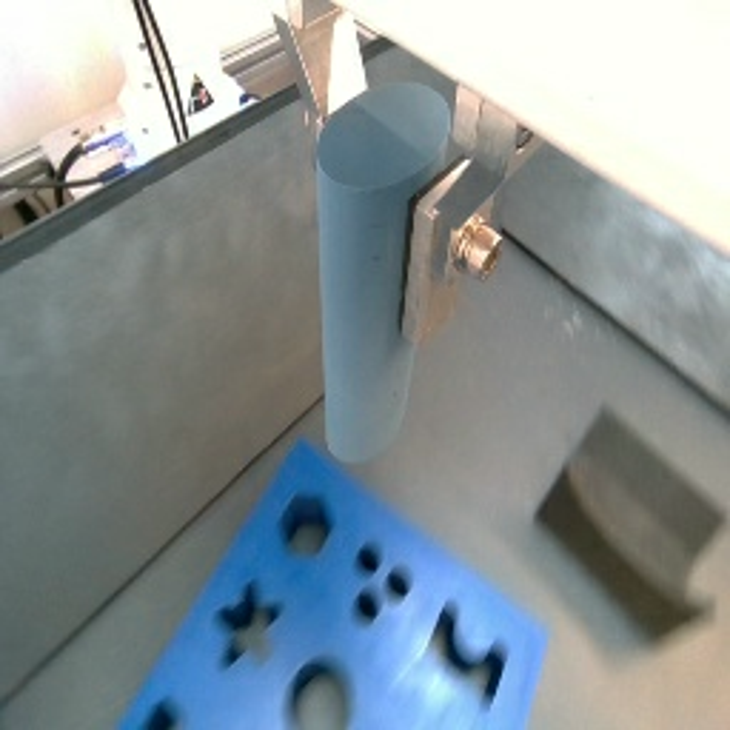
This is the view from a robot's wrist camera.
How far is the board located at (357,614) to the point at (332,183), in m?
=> They're about 0.283 m apart.
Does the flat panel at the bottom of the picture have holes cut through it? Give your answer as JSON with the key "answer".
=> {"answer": "yes"}
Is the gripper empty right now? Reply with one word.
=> No
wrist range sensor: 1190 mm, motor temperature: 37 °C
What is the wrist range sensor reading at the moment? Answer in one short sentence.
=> The wrist range sensor reads 1190 mm.
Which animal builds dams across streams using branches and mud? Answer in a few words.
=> The beaver
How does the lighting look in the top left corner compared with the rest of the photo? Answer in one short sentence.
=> The top left corner is much brighter and looks overexposed.
